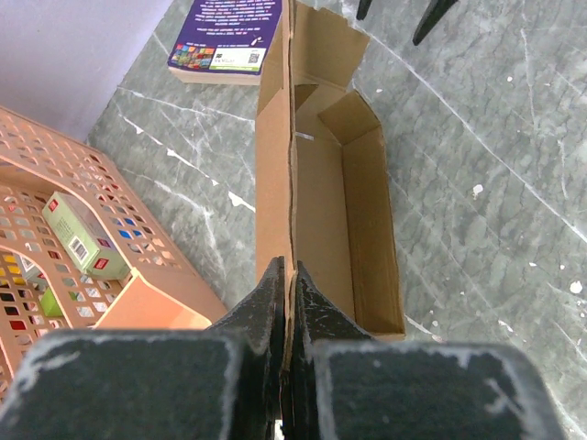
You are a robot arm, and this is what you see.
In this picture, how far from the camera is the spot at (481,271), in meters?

0.270 m.

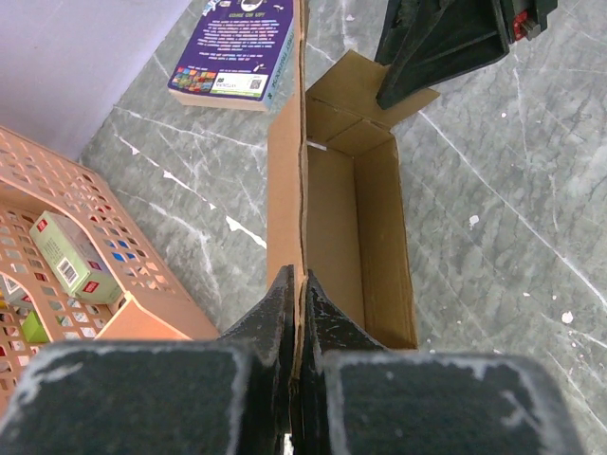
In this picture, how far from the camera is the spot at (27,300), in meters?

0.378 m.

